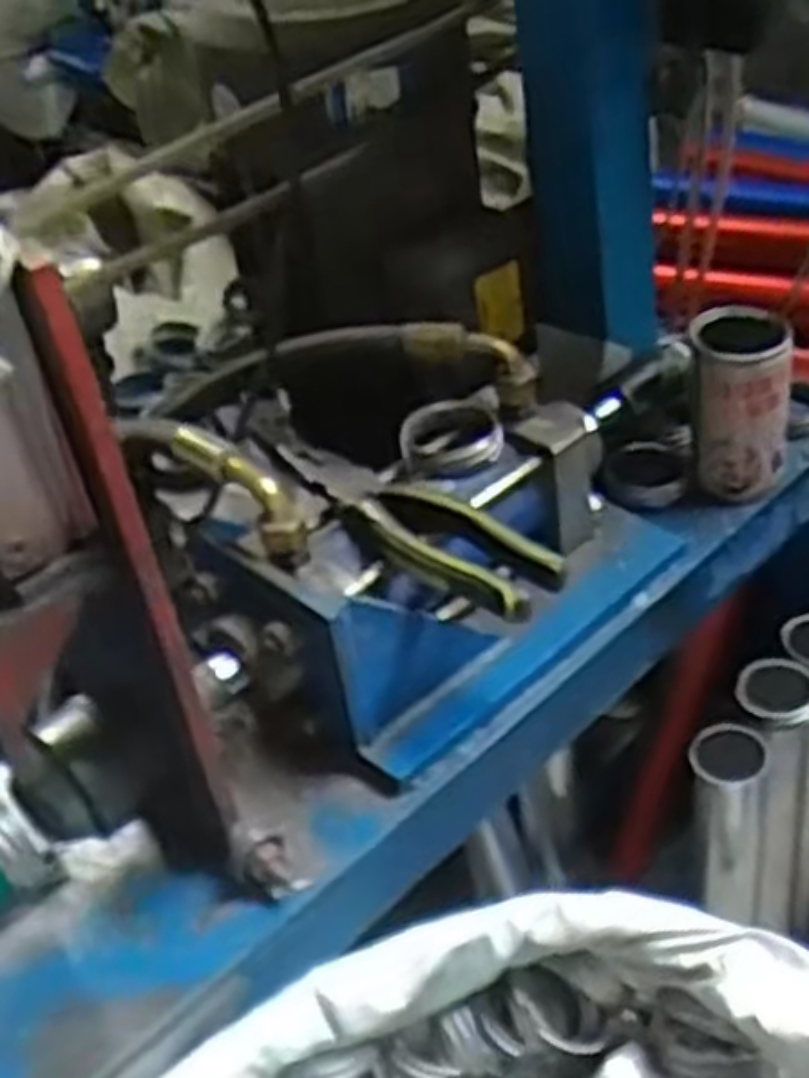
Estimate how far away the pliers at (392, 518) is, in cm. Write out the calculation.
Edges: (258, 435), (549, 586)
Real size parallel to the image plane: about 17.7 cm
Apparent size = sqrt((549 - 258)^2 + (586 - 435)^2) = 328 px
Focal length: about 1250 px
Distance = focal length * real size / apparent size = 1250 * 17.7 / 328 = 67.5 cm
